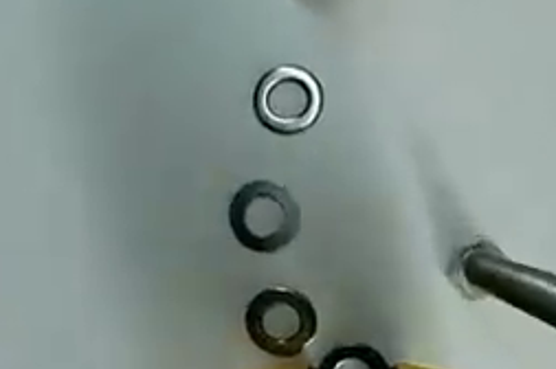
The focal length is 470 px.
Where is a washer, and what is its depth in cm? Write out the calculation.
Position in the image: (288, 73)
Opposite edges: (253, 99), (321, 99)
Size in pixels = 321 − 253 = 68 px
True size ≈ 1.8 cm
Depth = focal length × true size ÷ size in pixels = 470 × 1.8 ÷ 68 = 12.4 cm
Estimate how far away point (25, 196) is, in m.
0.122
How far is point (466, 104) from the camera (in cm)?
12.5
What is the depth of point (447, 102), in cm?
12.5
